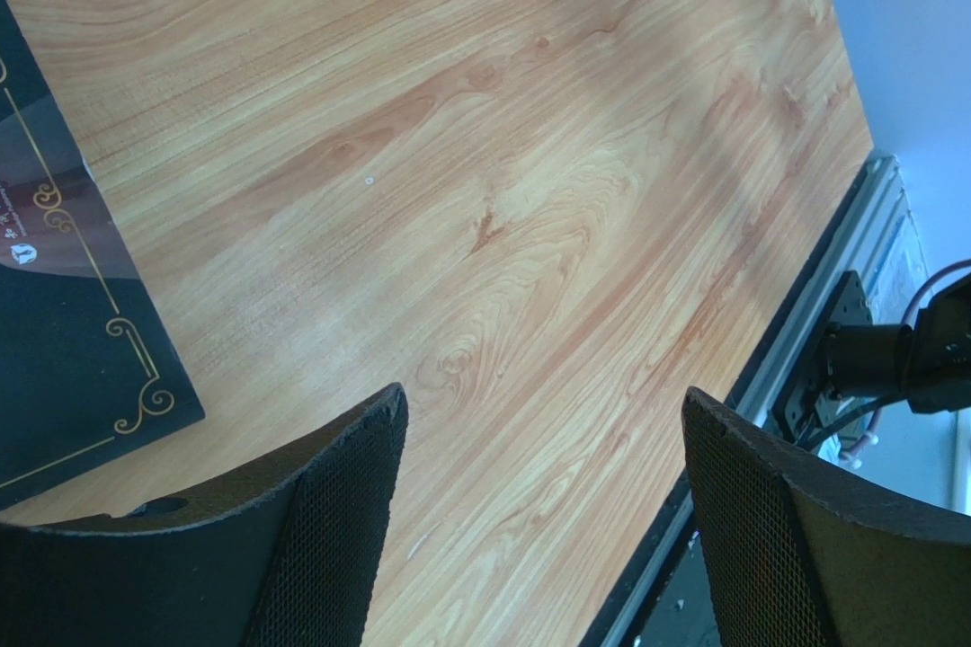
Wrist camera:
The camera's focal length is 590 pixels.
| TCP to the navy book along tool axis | 12 mm |
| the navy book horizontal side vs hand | left |
